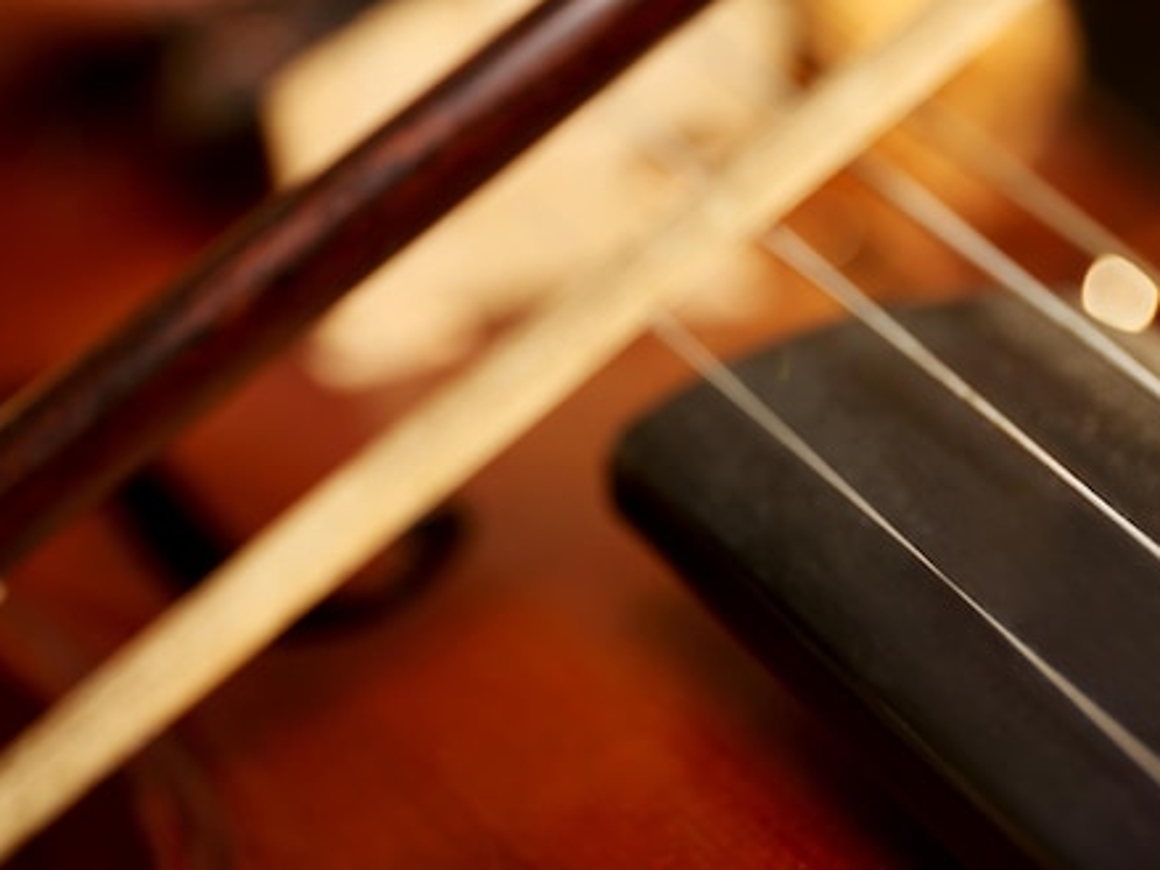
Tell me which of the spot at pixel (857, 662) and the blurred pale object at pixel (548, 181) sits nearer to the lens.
The spot at pixel (857, 662)

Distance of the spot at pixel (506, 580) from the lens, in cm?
16.2 cm

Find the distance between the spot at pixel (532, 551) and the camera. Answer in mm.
163 mm

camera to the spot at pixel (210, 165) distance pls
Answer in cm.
19.5 cm

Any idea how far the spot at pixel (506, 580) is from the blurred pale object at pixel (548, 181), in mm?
36 mm

